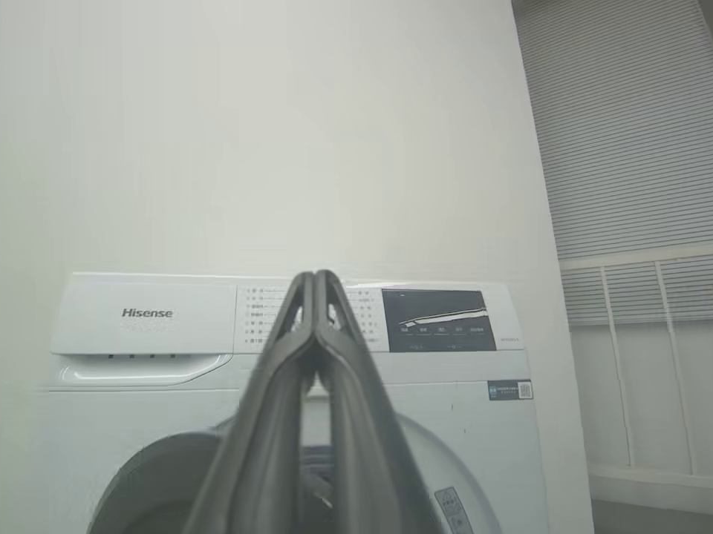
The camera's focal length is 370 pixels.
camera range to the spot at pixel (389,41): 119.8 centimetres
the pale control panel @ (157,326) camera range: 41.2 centimetres
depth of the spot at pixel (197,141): 106.5 centimetres
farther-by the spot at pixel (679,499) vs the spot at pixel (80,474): 117.3 centimetres
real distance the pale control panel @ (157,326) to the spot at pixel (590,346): 186.3 centimetres
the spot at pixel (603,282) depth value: 171.6 centimetres
